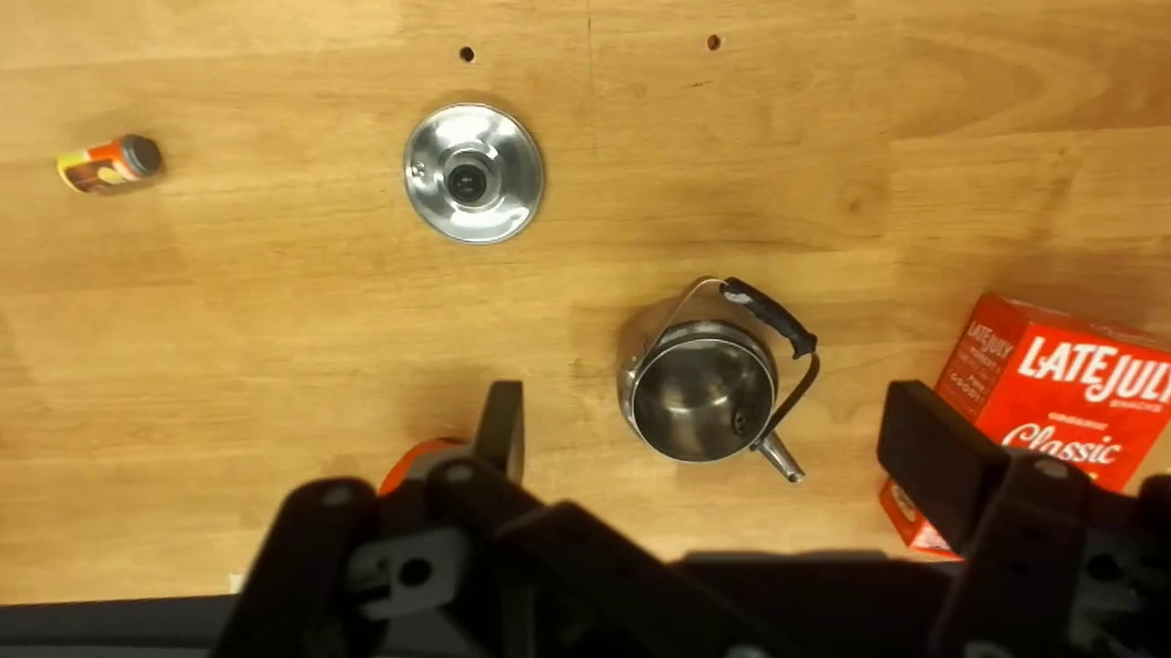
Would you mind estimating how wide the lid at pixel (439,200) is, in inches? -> 3.7 inches
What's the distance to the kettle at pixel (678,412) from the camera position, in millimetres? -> 486 millimetres
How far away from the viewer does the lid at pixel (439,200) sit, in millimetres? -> 461 millimetres
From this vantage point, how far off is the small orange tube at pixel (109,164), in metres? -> 0.434 metres
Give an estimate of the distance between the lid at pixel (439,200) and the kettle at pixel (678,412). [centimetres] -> 22.5 centimetres
